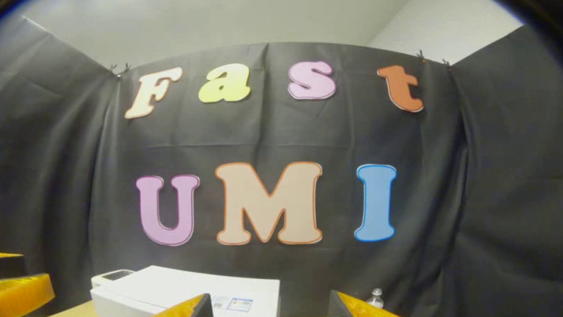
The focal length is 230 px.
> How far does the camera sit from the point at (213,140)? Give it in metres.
0.790 m
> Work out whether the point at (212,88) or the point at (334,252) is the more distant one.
the point at (212,88)
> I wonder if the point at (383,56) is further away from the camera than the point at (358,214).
yes
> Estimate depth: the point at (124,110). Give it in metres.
0.840 m
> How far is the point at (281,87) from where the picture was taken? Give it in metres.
0.837 m
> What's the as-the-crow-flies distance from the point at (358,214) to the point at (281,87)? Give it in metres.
0.597 m
